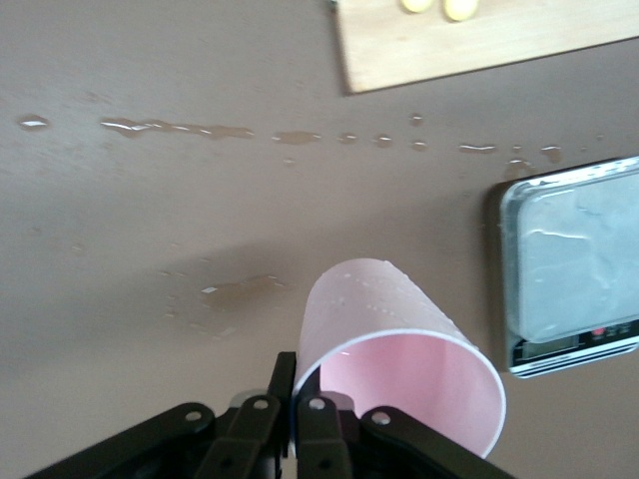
Query: Estimate how far from the lens point [420, 236] is. (Unit: centimeters) No need to be exact. Spell it out.
Result: Thirty-five centimetres.
Query: Which is at a greater distance from the camera, point [473, 37] or point [404, 218]?
Result: Point [404, 218].
Query: Find the distance between point [544, 192] and the camera. (Unit: centimeters) No need to be exact. Spell it out.
Result: Thirty-one centimetres.
Query: Point [23, 82] — depth (centimeters)? No need to be exact. Spell it out.
Result: Twenty-eight centimetres.
Query: I'd like the distance from the camera to point [545, 26]. (Unit: centimeters) No need to be exact. Spell it out.
Result: Twenty-nine centimetres.
Query: How far does point [570, 264] lie from the point of view of this shot (centimeters)? No need to be exact. Spell it out.
Result: Thirty-three centimetres.
